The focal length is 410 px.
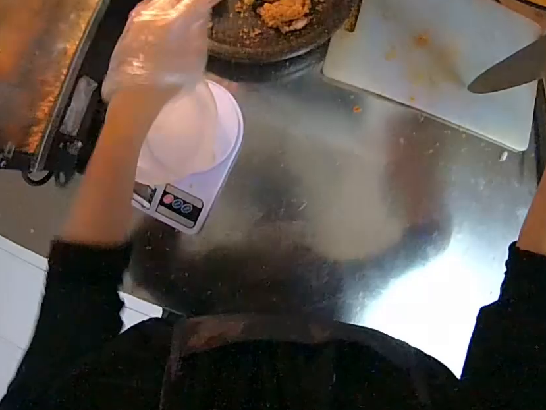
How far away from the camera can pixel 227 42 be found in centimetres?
50.7

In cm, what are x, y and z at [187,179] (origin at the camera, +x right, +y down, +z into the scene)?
(-11.3, -3.3, 52.8)

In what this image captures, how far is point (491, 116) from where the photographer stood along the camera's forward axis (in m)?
0.542

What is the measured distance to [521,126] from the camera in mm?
540

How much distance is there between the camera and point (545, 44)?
327 millimetres

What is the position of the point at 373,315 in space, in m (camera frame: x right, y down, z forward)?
(0.141, 0.157, 0.545)

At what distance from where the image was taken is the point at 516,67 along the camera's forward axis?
0.404 metres

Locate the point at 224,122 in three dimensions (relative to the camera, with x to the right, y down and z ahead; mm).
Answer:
(-61, -105, 508)

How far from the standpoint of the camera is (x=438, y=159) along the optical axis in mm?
567

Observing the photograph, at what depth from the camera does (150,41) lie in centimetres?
33.7

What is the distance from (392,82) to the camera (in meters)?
0.548

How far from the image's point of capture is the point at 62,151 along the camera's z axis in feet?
1.577

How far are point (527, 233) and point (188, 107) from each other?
43.1cm
